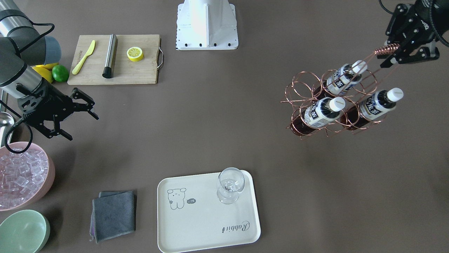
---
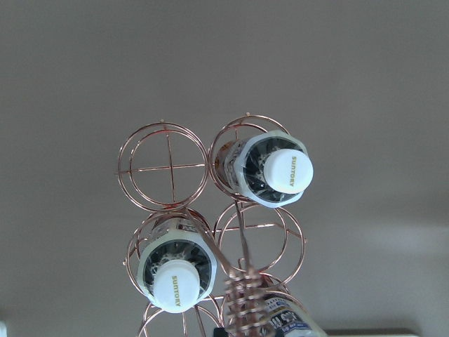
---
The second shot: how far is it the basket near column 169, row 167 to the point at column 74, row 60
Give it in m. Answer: 0.239m
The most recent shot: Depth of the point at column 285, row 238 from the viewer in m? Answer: 0.531m
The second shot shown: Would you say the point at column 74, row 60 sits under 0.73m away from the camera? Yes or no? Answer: yes
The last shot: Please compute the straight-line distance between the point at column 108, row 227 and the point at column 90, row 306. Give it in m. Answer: 0.137m
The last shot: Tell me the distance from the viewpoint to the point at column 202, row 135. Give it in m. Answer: 0.536m
